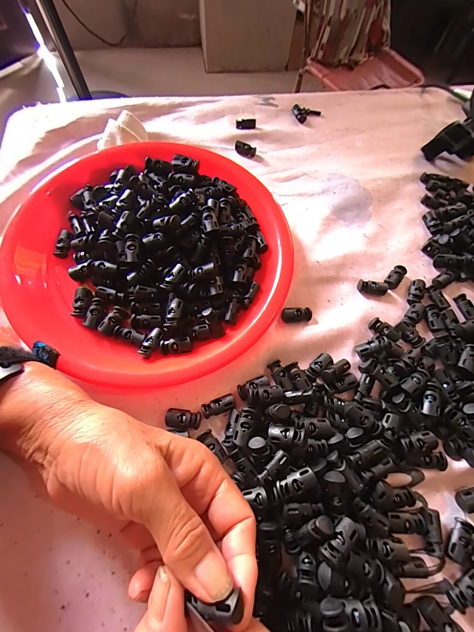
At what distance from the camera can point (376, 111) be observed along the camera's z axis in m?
0.40

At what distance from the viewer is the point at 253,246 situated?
26.4cm

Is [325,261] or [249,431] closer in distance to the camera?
[249,431]

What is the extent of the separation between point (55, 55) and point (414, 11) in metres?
1.55

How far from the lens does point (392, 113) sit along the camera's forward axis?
1.309 feet

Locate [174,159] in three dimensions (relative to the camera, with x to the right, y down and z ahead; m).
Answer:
(-0.066, -0.166, 0.285)

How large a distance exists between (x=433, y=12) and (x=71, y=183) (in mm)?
1824

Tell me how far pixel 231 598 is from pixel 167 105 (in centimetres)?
49.7

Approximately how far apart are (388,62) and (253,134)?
94.7 centimetres

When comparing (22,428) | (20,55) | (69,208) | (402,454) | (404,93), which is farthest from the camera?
(20,55)

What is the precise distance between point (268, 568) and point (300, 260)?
248 millimetres

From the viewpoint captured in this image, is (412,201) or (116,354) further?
(412,201)

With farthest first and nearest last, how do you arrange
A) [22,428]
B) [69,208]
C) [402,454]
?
1. [69,208]
2. [402,454]
3. [22,428]

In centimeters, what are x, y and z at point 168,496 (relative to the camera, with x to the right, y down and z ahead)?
(-3.4, 8.9, 13.4)

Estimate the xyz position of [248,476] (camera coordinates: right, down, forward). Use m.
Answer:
(0.009, 0.118, 0.198)

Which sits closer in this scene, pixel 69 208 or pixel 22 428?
pixel 22 428

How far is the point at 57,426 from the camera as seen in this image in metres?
0.15

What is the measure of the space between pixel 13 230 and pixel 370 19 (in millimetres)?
1169

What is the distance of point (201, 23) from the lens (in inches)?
46.27

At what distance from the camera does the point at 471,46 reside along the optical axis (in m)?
1.17

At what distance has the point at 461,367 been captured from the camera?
9.08 inches

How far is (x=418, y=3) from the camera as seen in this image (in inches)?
44.90

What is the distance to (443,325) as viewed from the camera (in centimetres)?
25.4
